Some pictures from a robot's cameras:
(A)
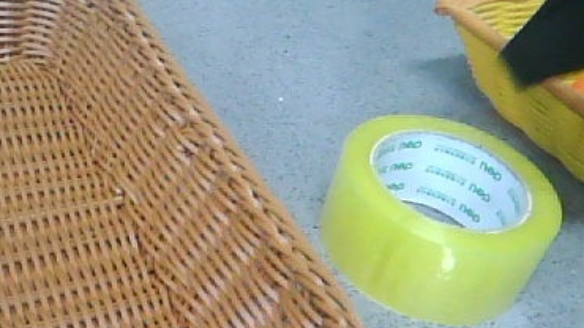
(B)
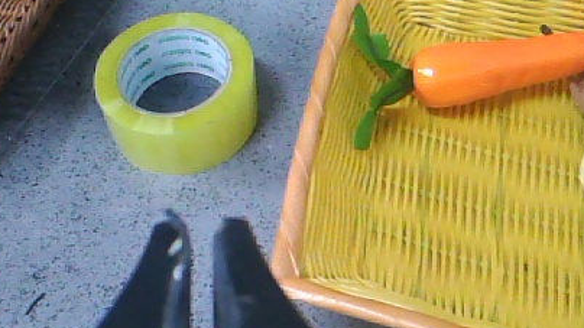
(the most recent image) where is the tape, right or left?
left

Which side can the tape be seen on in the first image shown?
right

